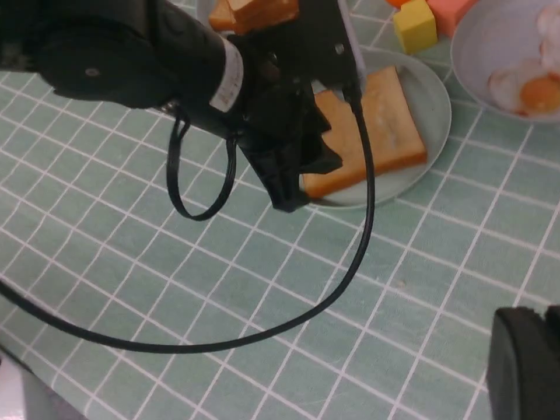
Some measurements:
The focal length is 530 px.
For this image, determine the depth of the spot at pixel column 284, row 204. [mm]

384 mm

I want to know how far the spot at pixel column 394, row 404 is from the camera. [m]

0.391 m

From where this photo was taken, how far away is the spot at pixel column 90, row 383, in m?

0.496 m

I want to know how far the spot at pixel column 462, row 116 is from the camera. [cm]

49.2 cm

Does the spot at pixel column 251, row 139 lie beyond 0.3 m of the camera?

Yes

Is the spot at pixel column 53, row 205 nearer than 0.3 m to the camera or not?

No

